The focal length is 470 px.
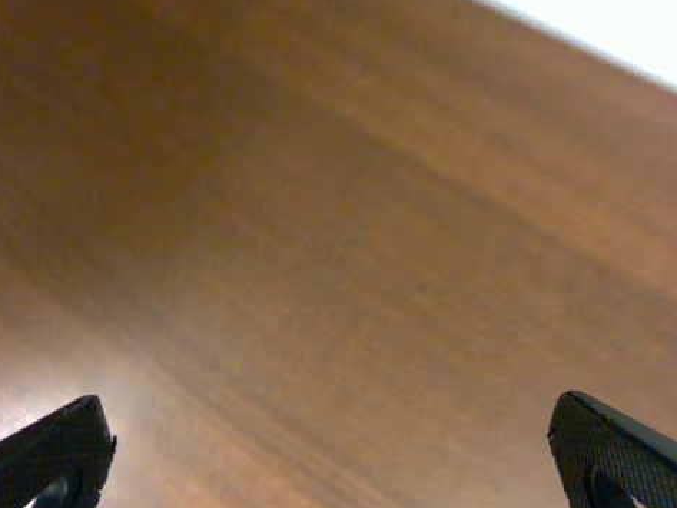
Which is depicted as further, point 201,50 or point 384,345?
point 201,50

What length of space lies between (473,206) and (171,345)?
11.03 inches

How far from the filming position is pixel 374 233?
1.268ft

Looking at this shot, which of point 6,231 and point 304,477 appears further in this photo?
point 6,231

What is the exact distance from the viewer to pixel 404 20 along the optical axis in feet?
1.343

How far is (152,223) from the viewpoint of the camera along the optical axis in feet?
1.373

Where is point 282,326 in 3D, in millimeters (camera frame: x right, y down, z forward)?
(-46, 61, 387)

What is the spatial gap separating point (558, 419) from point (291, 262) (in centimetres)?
31.3

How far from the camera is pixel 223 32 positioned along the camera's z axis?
43.6 centimetres

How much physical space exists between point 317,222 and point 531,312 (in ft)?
0.610

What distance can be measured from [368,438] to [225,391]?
0.406ft

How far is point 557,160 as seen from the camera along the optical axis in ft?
1.221

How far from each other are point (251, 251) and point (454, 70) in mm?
232

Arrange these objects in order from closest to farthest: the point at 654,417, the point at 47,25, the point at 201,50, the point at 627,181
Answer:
the point at 654,417 → the point at 627,181 → the point at 201,50 → the point at 47,25

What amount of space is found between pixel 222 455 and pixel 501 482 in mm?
220

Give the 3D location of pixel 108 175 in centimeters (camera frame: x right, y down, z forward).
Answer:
(-21.6, -7.4, 43.2)

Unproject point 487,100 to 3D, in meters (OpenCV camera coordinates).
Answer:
(0.124, -0.128, 0.388)

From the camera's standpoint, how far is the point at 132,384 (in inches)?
15.75

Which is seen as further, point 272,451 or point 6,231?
point 6,231

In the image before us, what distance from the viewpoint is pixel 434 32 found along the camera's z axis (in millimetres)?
403

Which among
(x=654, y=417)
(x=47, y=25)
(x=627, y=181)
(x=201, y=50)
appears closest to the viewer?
(x=654, y=417)

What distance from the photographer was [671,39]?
334 millimetres

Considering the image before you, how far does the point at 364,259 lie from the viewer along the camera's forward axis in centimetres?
38.5
